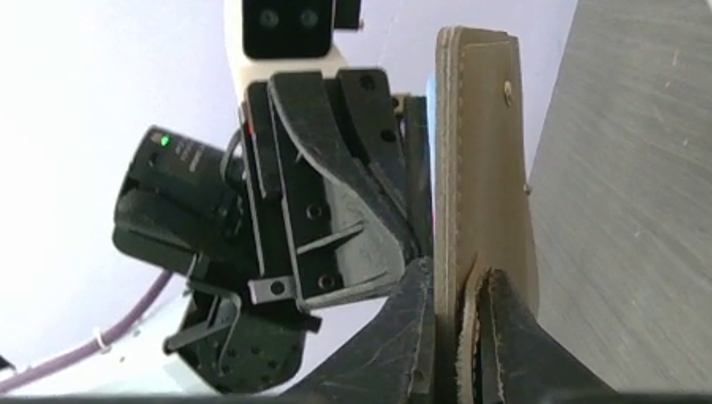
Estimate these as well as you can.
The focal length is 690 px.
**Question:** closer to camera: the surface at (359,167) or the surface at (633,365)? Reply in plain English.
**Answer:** It's the surface at (359,167).

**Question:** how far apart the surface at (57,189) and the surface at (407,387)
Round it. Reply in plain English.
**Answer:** About 0.78 m apart.

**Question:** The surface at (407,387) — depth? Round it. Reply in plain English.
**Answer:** Looks like 0.08 m.

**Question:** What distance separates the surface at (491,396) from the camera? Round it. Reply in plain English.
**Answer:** It's roughly 0.08 m from the lens.

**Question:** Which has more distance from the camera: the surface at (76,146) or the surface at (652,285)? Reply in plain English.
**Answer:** The surface at (76,146), by depth.

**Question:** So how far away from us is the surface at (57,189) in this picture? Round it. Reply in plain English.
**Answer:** Somewhere near 0.79 m.

